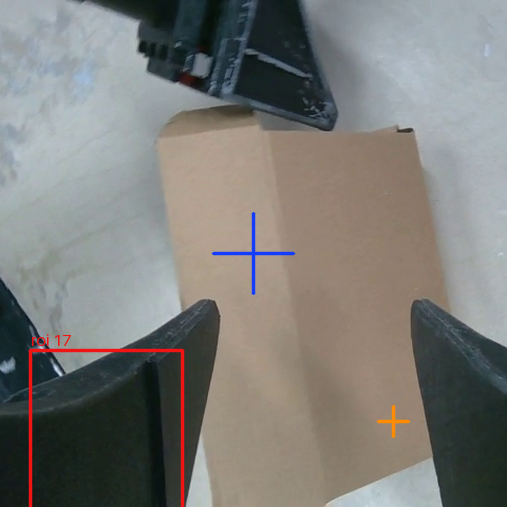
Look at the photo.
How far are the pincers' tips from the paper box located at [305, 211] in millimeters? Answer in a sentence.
The straight-line distance between the gripper tips and the paper box located at [305, 211] is 78 mm.
